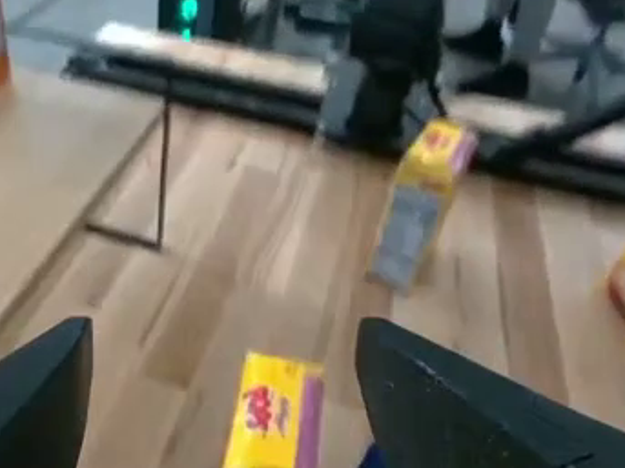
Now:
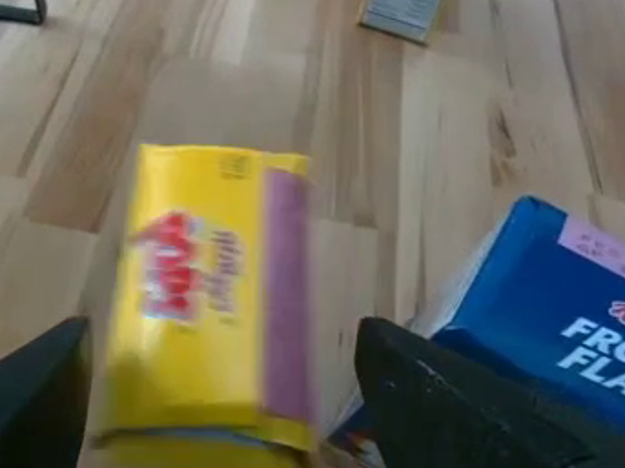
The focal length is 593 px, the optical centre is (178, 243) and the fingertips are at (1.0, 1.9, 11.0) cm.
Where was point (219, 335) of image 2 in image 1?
[279, 441]
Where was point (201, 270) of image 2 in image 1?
[273, 412]
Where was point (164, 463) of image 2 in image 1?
out of view
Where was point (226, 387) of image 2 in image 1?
[279, 461]
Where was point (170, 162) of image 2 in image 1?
[260, 359]
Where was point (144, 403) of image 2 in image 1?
[241, 463]
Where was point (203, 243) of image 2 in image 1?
[274, 401]
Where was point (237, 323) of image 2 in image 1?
[287, 436]
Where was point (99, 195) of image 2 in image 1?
[187, 365]
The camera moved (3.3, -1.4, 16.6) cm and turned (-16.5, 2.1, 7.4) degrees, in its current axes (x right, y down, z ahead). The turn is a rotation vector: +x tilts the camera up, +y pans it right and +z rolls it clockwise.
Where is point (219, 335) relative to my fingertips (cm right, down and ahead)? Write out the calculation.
In image 1: (279, 441)
Lens distortion: small
Without the rotation = (279, 441) rotated by (16.5, -2.1, -7.4) degrees = (265, 251)
Shift in y = 251 - 335 = -84 px
Pixels from centre = 251 - 243 = 8 px
Depth = (focal length * move down - pixels from centre * move ahead) / shift = (593 * (-1.4) - 8 * 16.6) / (-84) = (-830.2 - 132.8) / (-84) = -963 / (-84) = 11.5 cm
Right of the camera = (x - centre x) * depth / focal length = (219 - 178) * 11.5 / 593 = 0.8 cm
Down from the camera = (y - centre y) * depth / focal length = (335 - 243) * 11.5 / 593 = 1.8 cm
Offset = (right, down, depth) - fingertips = (0.8, 1.8, 11.5) - (1.0, 1.9, 11.0) = (-0.2, -0.1, 0.5) cm
Between the fingers? maybe
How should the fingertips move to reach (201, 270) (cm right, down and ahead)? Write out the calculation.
In image 1: (273, 412)
Lens distortion: small
Without the rotation = (273, 412) rotated by (16.5, -2.1, -7.4) degrees = (257, 225)
Shift in x = 257 - 201 = 56 px
Pixels from centre = 257 - 178 = 79 px
Depth = (focal length * move right - pixels from centre * move ahead) / shift = (593 * 3.3 - 79 * 16.6) / 56 = (1956.9 - 1311.4) / 56 = 645.5 / 56 = 11.5 cm
Right of the camera = (x - centre x) * depth / focal length = (201 - 178) * 11.5 / 593 = 0.4 cm
Down from the camera = (y - centre y) * depth / focal length = (270 - 243) * 11.5 / 593 = 0.5 cm
Offset = (right, down, depth) - fingertips = (0.4, 0.5, 11.5) - (1.0, 1.9, 11.0) = (-0.6, -1.4, 0.5) cm
Between the fingers? maybe
